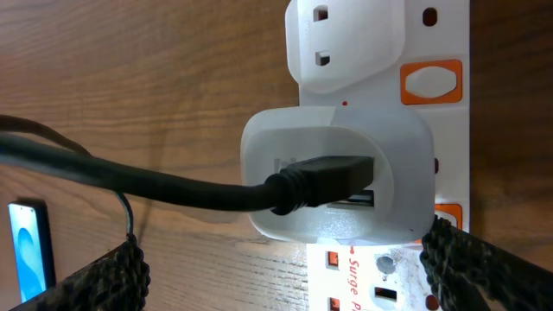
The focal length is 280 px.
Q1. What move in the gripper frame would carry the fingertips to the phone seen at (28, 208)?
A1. The fingertips will meet the phone seen at (28, 208) after a gripper-frame move of 0.270 metres left, 0.109 metres down and 0.178 metres forward.

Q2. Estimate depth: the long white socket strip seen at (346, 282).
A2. The camera is 0.123 metres from the long white socket strip seen at (346, 282).

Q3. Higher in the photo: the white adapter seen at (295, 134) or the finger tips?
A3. The white adapter seen at (295, 134) is higher in the photo.

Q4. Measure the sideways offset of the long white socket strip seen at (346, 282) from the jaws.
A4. About 0.032 metres right.

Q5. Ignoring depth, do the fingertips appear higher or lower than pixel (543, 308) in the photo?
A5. In the photo, the fingertips appear higher than pixel (543, 308).

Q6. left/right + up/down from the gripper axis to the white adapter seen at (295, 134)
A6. About 0.007 metres right and 0.038 metres up.

